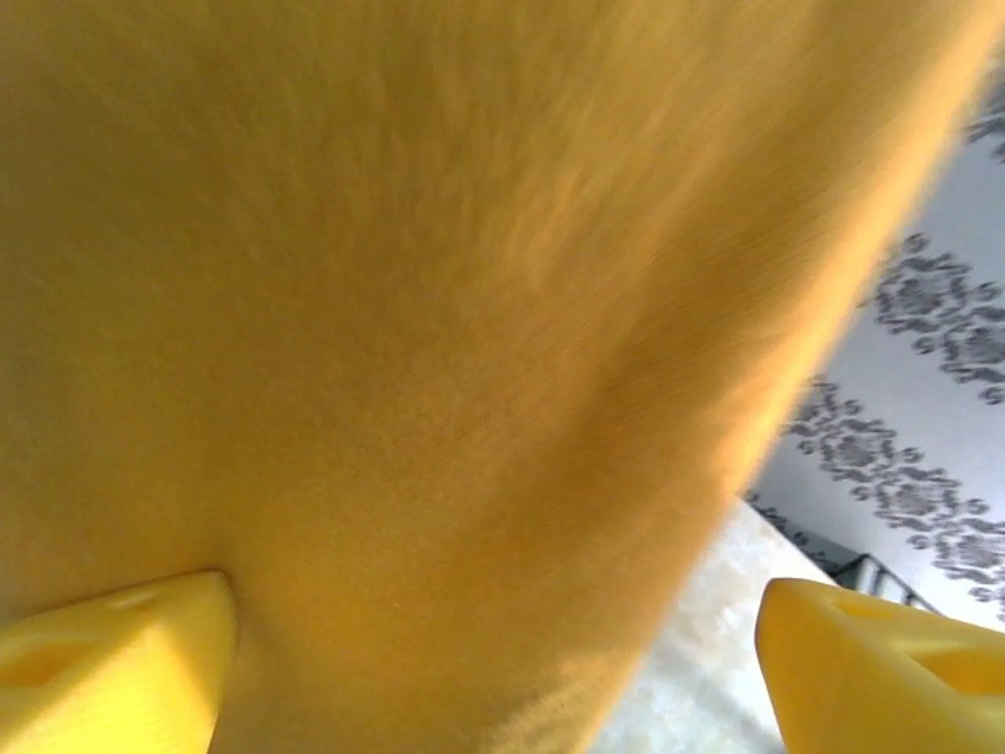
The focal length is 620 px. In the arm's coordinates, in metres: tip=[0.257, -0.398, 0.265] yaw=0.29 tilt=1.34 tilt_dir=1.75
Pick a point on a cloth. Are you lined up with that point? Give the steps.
Cloth: pixel (497, 420)
Going straight down, the gripper lands at: (491, 613)
Offset right in the picture ≈ -0.011 m
Offset up in the picture ≈ 0.013 m
Picture right, in the arm's axes = (cos(yaw), sin(yaw)) = (cos(0.29), sin(0.29)) = (0.958, 0.286)
Picture up, in the arm's axes = (-sin(yaw), cos(yaw)) = (-0.286, 0.958)
Move = offset right * picture right + offset up * picture up = -0.011 * (0.958, 0.286) + 0.013 * (-0.286, 0.958) = (-0.014, 0.009) m
Target = tip + move = (0.257, -0.398) + (-0.014, 0.009) = (0.243, -0.389) m
Length of the move = sqrt((-0.014)^2 + 0.009^2) = 0.017 m
Lined up (within 0.02 m)? 0.017 < 0.02, so yes
